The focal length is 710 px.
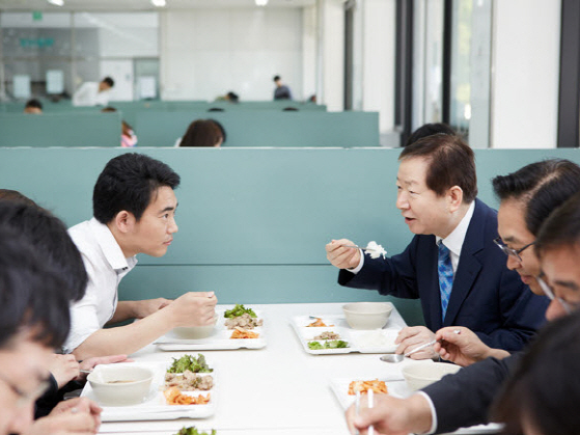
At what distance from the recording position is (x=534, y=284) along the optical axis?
1.53 meters

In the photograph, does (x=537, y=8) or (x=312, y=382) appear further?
(x=537, y=8)

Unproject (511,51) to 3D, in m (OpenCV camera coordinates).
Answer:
(1.00, -0.75, 3.22)

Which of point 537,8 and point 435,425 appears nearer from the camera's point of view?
point 435,425

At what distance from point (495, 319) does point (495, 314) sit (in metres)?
0.02

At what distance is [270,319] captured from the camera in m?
2.17

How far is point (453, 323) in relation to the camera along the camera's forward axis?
6.51 ft

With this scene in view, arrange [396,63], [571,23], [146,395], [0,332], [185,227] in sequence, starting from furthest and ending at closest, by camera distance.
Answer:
[396,63] > [571,23] > [185,227] > [146,395] > [0,332]

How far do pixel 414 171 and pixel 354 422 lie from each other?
1005 mm

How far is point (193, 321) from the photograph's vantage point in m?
1.81

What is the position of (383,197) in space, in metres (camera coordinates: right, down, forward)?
(0.32, -0.07, 2.41)

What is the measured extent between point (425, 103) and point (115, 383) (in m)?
5.19

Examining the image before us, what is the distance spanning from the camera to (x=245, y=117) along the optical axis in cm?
538

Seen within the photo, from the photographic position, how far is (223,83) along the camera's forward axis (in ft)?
41.6

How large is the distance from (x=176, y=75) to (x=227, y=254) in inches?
421

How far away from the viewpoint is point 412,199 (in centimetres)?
202

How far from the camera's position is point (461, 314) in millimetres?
1961

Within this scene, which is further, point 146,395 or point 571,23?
point 571,23

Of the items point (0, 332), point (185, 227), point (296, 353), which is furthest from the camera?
point (185, 227)

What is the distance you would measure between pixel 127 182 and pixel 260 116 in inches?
137

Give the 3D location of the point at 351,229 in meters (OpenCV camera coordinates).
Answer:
(0.21, 0.04, 2.41)

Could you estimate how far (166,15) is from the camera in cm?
1246

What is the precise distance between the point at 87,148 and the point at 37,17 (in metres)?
11.2
